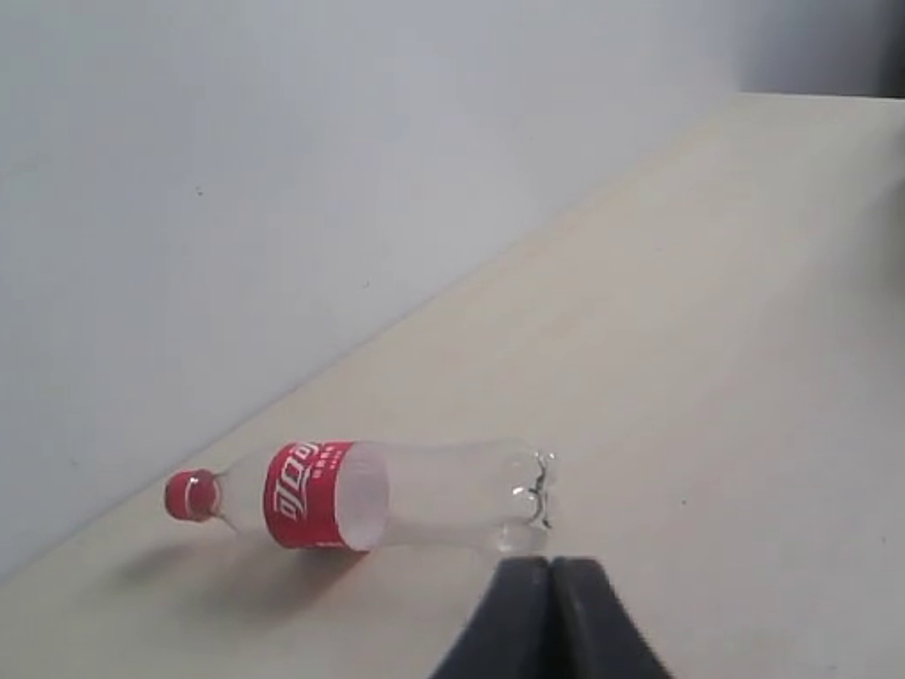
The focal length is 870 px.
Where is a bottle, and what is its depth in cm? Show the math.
Position in the image: (360, 498)
Opposite edges: (164, 497), (547, 497)
Apparent size = 547 − 164 = 383 px
Actual size ≈ 23.1 cm
Distance from the camera = focal length × actual size ÷ apparent size = 870 × 23.1 ÷ 383 = 52.5 cm
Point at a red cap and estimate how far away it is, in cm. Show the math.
Position in the image: (189, 490)
Opposite edges: (190, 471), (190, 521)
Apparent size = 521 − 471 = 50 px
Actual size ≈ 3.0 cm
Distance from the camera = focal length × actual size ÷ apparent size = 870 × 3.0 ÷ 50 = 52.2 cm
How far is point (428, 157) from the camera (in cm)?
72.6
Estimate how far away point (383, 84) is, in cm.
67.4
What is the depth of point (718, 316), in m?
0.643
